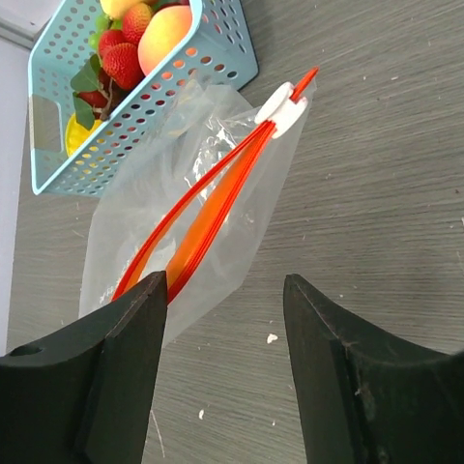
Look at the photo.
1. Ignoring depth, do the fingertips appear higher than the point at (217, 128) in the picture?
no
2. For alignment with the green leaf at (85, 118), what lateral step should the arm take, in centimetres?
left 14.1 centimetres
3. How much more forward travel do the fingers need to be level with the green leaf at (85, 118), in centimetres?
24.9 centimetres
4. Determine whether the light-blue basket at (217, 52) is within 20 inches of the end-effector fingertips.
yes
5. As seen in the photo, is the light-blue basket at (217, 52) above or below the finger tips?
above
